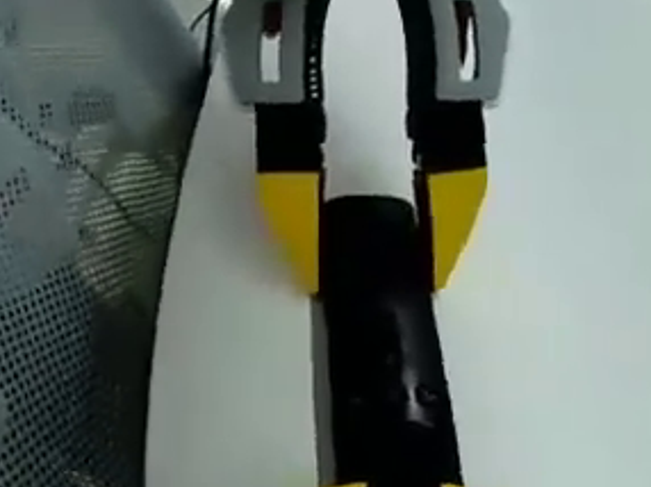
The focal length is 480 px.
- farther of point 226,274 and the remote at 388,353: Point 226,274.
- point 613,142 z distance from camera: 0.232 m.
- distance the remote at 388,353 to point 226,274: 0.075 m.
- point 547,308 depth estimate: 0.169 m.
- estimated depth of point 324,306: 0.171 m.
